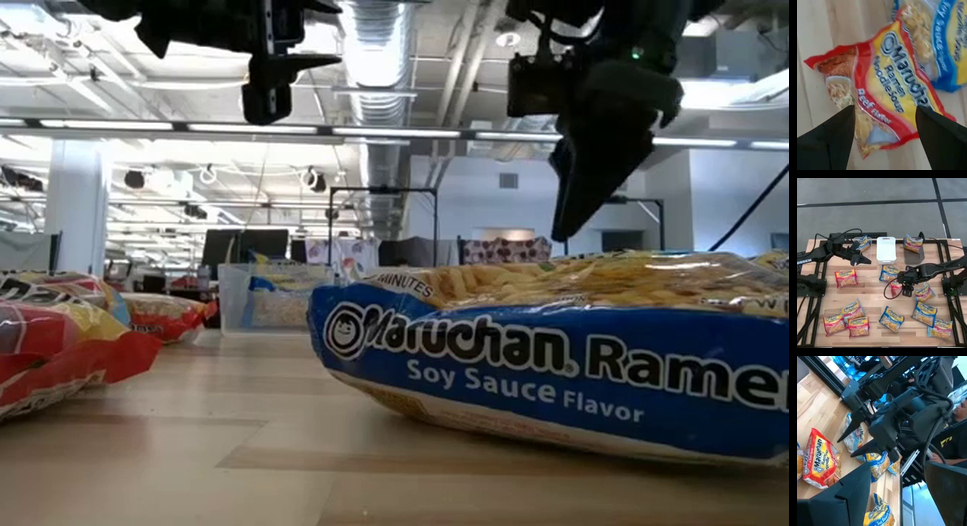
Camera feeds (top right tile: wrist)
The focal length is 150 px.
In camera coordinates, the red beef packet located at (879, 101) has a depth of 6 in.
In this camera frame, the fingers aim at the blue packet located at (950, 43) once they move up.
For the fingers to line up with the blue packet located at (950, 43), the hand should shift 3 in to the right.
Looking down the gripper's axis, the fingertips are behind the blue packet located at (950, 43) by 3 in.
